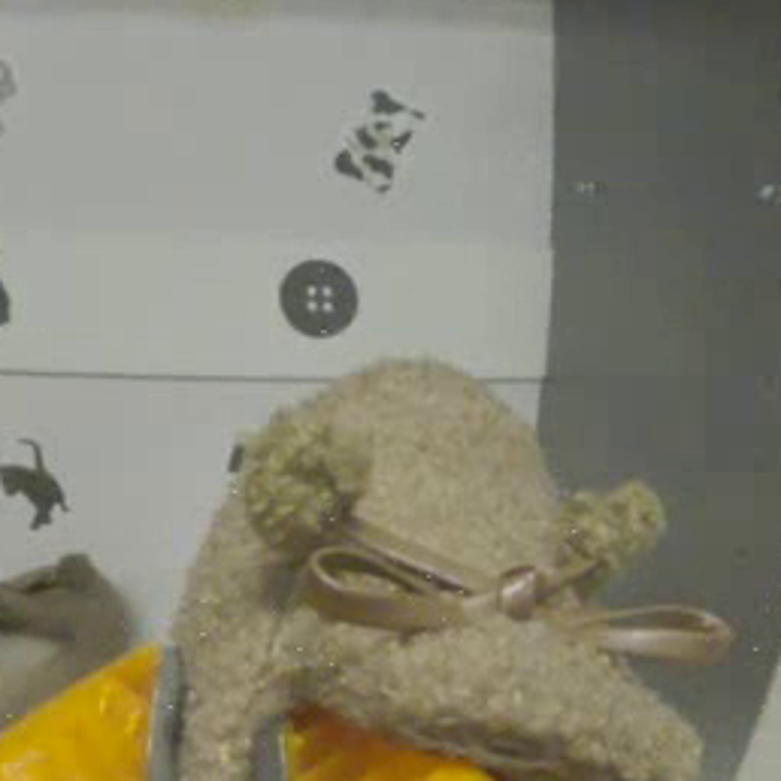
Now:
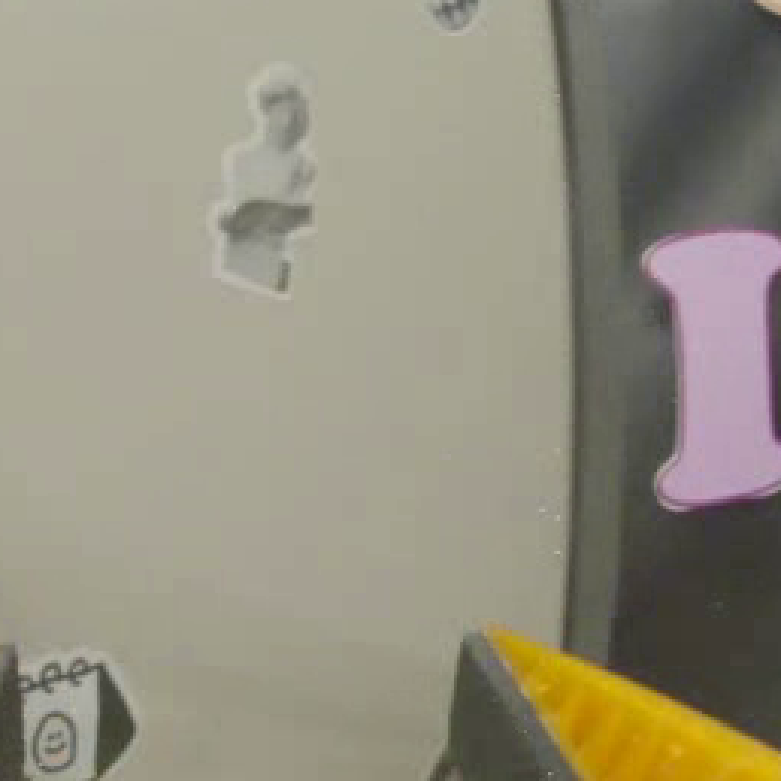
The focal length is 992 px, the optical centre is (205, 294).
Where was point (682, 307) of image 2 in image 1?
hidden
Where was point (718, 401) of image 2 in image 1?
out of view
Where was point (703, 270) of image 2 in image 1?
out of view
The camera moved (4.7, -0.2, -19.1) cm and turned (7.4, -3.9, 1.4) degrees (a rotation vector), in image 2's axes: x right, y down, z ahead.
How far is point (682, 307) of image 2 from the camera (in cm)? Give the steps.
Match in image 1: hidden, so can't triangulate
Depth ≈ 89.2 cm
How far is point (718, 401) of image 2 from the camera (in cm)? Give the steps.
Match in image 1: out of view, so can't triangulate
Depth ≈ 88.0 cm
